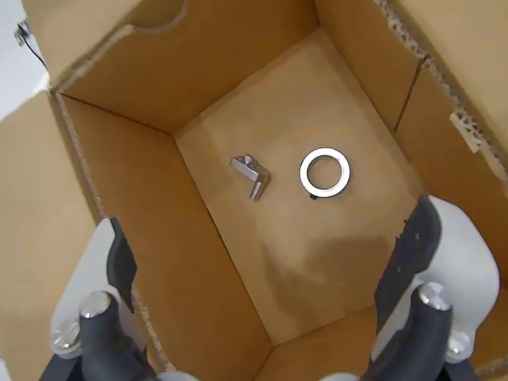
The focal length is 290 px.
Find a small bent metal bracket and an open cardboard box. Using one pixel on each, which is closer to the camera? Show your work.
Small bent metal bracket: pixel (254, 175), depth ≈ 31.1 cm
Open cardboard box: pixel (500, 13), depth ≈ 12.0 cm
Comparison: 12.0 < 31.1
Answer: open cardboard box
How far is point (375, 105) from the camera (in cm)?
29.1
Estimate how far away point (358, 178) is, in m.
0.298
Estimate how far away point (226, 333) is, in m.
0.266
